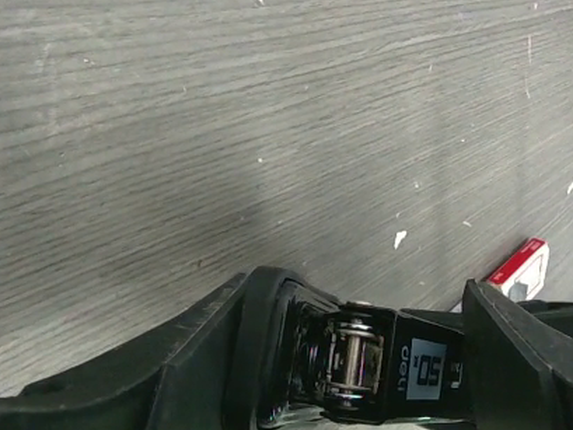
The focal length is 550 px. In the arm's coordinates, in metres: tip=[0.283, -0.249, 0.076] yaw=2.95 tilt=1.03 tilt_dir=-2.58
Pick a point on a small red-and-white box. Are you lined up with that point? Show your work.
Small red-and-white box: at (519, 278)
Going straight down, the gripper lands at: (221, 242)
Error right in the image ≈ 0.221 m
Error up in the image ≈ -0.071 m
Image right, in the arm's axes = (cos(yaw), sin(yaw)) = (cos(2.95), sin(2.95)) = (-0.982, 0.190)
Image up, in the arm's axes = (-sin(yaw), cos(yaw)) = (-0.190, -0.982)
Move = error right · image right + error up · image up = 0.221 · (-0.982, 0.190) + (-0.071) · (-0.190, -0.982) = (-0.204, 0.112) m
New position = tip + move = (0.283, -0.249) + (-0.204, 0.112) = (0.079, -0.137) m
Distance to move = √((-0.204)² + 0.112²) = 0.233 m
Lined up (within 0.02 m)? 0.233 ≥ 0.02, so no
